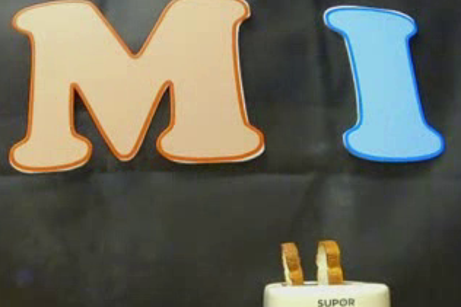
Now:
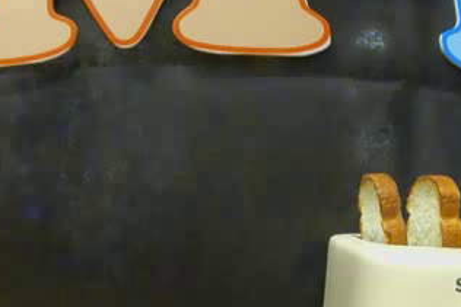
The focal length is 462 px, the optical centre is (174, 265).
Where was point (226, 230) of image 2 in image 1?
[197, 282]
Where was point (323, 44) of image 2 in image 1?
[258, 151]
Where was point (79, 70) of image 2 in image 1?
[93, 174]
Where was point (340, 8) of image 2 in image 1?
[272, 117]
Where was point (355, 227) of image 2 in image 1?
[281, 278]
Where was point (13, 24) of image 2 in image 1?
[47, 140]
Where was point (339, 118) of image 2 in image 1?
[271, 202]
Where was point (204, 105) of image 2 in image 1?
[179, 199]
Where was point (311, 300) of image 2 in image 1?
out of view
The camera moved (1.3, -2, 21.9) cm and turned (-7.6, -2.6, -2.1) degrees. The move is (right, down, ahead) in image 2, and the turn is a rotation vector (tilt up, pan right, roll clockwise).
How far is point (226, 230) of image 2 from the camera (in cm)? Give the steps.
Same point in image 1: (197, 282)
Lens distortion: too large to triangulate
Depth ≈ 45.9 cm
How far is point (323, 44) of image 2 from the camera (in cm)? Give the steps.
Same point in image 1: (258, 151)
Lens distortion: too large to triangulate
Depth ≈ 39.4 cm
